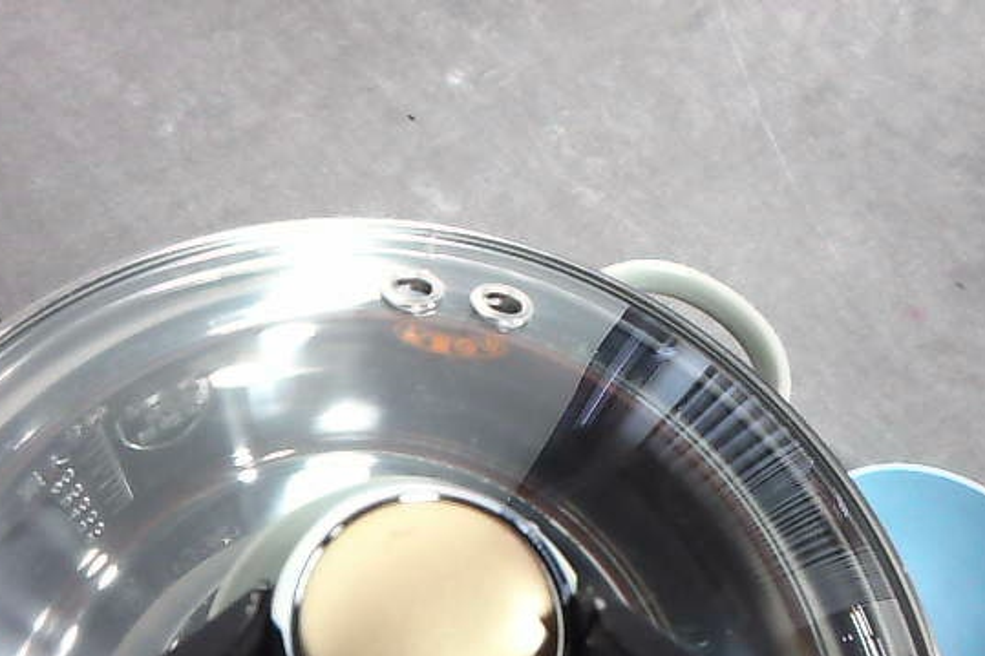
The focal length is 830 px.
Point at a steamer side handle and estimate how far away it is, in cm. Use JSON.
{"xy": [722, 311], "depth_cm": 25.2}
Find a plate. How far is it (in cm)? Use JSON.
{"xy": [945, 550], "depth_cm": 31.7}
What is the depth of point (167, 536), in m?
0.234
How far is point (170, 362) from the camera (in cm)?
21.3
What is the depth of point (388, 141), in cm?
43.2
